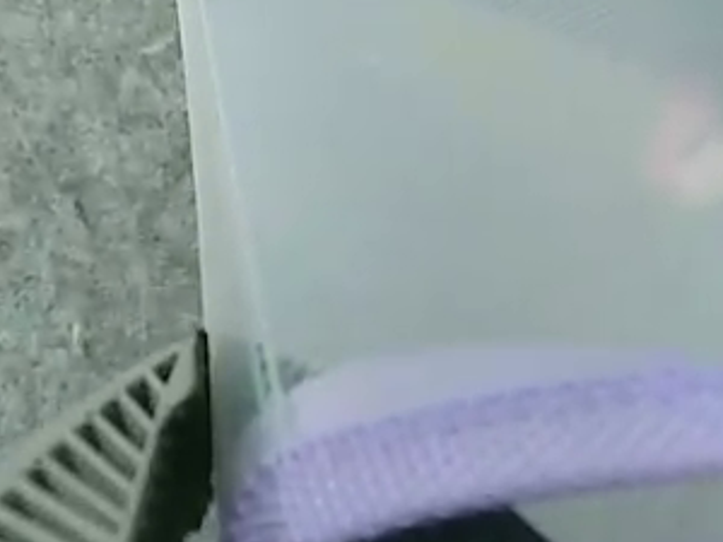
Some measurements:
What's the camera depth reading for the point at x=145, y=15 (millimeters)? No need to be exact. Answer in JSON.
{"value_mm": 250}
Is the point at x=143, y=22 nearer than 100mm to the camera or not? Answer in JSON.
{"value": false}
Find which of the point at x=196, y=290 and the point at x=121, y=454 lies farther from the camera. Answer in JSON.
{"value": "point at x=196, y=290"}
Which is the closer of the two, the point at x=128, y=389 or the point at x=75, y=97? Answer in JSON.
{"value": "point at x=128, y=389"}
how far away is the point at x=162, y=218 from the camera in this shot
Measure in millimeters. No need to be exact. Answer in JSON.
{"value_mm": 243}
